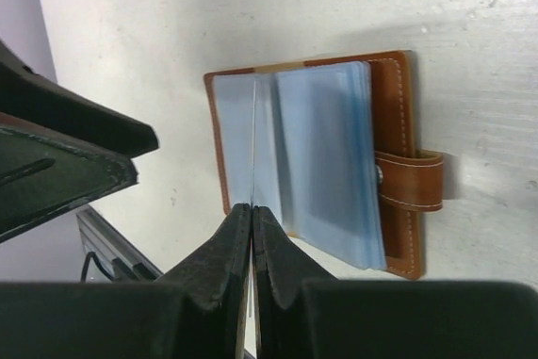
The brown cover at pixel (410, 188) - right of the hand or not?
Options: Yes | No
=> Yes
